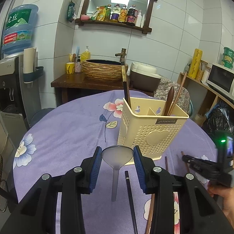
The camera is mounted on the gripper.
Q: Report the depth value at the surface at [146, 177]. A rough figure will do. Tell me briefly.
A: 7cm or so.
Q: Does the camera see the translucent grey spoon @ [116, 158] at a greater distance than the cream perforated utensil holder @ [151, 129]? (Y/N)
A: N
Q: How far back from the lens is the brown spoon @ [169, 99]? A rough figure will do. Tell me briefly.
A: Roughly 24cm.
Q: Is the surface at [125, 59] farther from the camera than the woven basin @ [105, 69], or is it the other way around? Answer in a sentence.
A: The surface at [125, 59] lies farther out.
